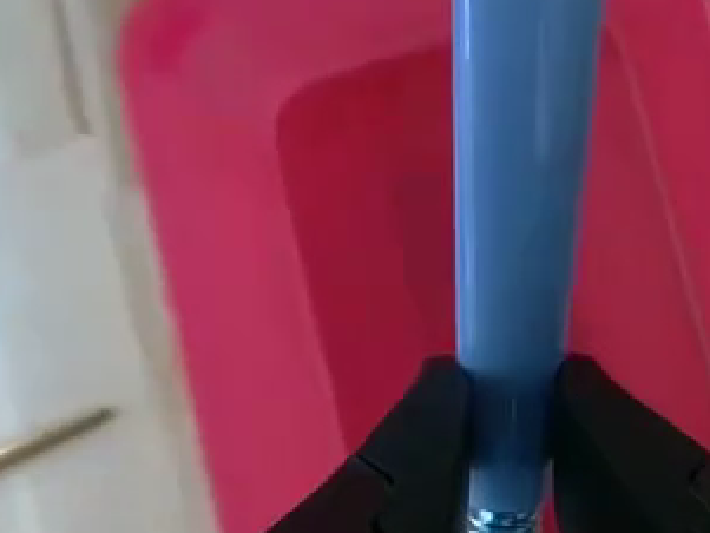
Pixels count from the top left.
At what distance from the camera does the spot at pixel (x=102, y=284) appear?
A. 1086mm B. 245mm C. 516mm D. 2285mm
B
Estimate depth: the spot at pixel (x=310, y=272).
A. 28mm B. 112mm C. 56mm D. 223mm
D
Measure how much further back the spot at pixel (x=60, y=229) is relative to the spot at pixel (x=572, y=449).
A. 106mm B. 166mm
B
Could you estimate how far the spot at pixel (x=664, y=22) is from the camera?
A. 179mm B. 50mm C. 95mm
A
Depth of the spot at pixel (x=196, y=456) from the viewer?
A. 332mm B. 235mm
B
